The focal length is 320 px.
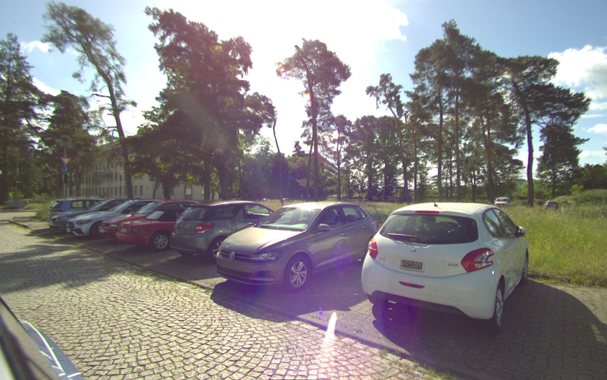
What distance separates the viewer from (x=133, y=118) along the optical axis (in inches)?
1351

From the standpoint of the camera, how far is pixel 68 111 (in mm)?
50253

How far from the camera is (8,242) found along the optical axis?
10.8 m

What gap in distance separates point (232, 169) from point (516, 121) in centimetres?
3561

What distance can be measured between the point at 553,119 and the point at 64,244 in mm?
49495

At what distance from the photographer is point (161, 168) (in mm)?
40696

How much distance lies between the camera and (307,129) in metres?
63.2

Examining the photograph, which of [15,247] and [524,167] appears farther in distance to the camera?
[524,167]

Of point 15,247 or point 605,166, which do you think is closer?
point 15,247

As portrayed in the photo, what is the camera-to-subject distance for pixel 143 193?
6911 cm

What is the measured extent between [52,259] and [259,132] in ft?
51.8

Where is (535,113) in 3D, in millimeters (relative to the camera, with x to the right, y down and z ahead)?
(31086, -9661, 41518)

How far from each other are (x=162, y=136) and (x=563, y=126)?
45.2 meters

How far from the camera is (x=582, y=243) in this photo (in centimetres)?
721

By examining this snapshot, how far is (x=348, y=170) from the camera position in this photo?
57.1 m

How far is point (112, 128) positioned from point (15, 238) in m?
25.7

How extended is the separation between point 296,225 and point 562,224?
23.3ft

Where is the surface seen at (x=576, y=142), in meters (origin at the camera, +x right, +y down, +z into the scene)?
(31.76, -5.17, 36.06)

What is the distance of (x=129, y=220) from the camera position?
9415 mm

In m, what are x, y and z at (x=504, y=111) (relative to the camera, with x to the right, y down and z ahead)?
(25.15, -9.14, 38.58)

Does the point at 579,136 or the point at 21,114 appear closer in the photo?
the point at 579,136

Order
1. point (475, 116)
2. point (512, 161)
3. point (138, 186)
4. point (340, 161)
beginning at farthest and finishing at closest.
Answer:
point (138, 186)
point (340, 161)
point (512, 161)
point (475, 116)

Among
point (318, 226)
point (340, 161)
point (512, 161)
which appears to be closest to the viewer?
point (318, 226)
